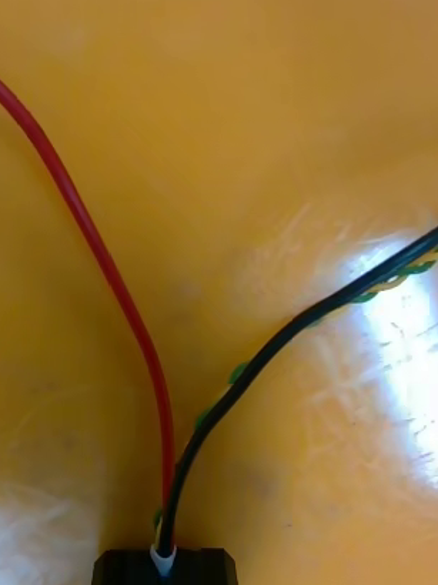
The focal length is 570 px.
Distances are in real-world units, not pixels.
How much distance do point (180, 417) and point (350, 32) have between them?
2.53 inches

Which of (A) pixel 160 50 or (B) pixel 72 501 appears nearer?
(A) pixel 160 50

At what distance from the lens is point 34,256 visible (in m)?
0.082

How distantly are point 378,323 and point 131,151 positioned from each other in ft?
0.159

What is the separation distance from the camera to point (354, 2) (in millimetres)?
79

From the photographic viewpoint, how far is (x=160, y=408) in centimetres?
9.4

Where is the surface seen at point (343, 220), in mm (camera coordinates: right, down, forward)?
(19, -11, 89)

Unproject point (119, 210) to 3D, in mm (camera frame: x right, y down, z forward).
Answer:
(-15, -12, 82)

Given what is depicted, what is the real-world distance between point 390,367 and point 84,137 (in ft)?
0.204

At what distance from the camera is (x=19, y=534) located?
0.097m

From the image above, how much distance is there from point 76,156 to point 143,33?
0.062 feet

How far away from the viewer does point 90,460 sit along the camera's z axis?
0.311 feet

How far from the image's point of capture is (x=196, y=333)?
3.56 inches

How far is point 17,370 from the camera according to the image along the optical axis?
0.088 meters

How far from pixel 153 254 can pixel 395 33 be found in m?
0.046

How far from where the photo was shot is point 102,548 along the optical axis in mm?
101

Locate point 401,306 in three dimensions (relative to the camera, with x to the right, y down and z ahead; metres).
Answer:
(0.030, 0.002, 0.095)

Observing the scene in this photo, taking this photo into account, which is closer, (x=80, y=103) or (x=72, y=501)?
(x=80, y=103)

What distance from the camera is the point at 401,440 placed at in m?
0.104
